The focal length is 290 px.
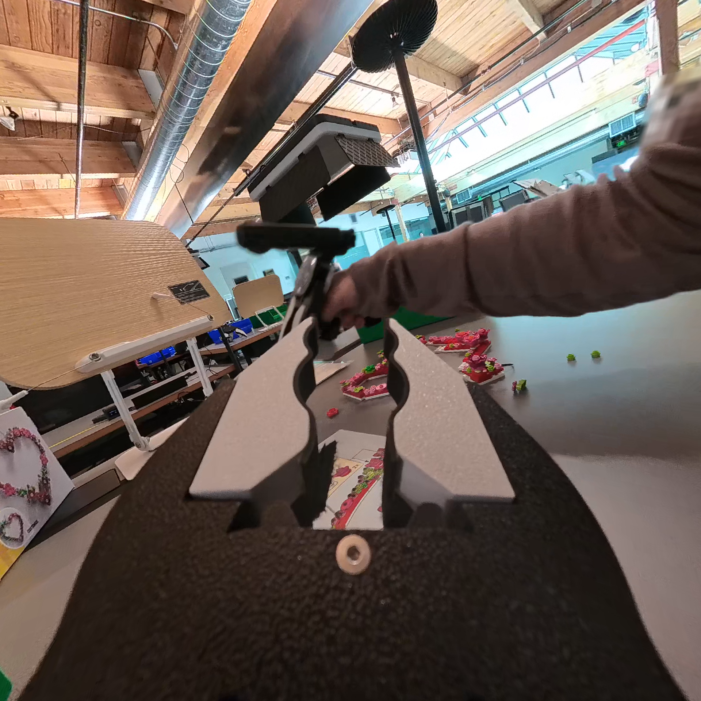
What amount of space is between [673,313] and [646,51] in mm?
7035

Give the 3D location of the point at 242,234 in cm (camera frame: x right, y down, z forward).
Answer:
(-10.8, -11.7, 29.6)

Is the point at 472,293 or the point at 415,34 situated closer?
the point at 472,293

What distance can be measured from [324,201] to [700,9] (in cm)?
668.9

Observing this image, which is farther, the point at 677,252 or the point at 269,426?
the point at 677,252

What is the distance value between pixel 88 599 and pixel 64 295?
50.2 centimetres

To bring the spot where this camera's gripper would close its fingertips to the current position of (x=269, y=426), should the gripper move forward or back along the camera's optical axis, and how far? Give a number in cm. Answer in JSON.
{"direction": "back", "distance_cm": 7.4}

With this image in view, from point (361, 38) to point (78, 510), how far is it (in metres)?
1.909

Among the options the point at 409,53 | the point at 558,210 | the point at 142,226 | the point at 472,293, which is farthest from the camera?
the point at 409,53

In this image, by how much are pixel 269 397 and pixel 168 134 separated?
3717 mm

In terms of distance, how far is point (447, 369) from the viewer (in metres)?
0.099

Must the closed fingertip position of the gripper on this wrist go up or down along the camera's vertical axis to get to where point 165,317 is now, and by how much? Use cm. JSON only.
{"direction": "up", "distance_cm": 4.1}

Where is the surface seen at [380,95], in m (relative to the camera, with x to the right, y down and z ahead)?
(0.482, -4.126, 4.765)

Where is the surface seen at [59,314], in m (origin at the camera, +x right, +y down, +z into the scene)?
(-0.378, -0.047, 0.382)

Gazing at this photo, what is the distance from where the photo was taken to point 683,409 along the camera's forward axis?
0.200 m

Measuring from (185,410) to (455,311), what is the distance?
1687mm

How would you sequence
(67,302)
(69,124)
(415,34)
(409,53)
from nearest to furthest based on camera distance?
(67,302), (415,34), (409,53), (69,124)

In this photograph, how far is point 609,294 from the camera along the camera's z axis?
24.7 centimetres

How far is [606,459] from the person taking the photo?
0.184 metres

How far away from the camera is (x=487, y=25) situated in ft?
13.262

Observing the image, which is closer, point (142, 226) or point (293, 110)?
point (142, 226)

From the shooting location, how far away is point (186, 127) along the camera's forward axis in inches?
105.90

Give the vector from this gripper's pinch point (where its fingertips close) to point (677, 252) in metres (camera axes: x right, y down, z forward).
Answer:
(0.237, -0.056, 0.061)

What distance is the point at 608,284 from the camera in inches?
9.50

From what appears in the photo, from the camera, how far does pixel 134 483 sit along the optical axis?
64 millimetres

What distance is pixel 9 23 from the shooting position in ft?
7.110

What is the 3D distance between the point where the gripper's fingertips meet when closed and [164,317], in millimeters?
460
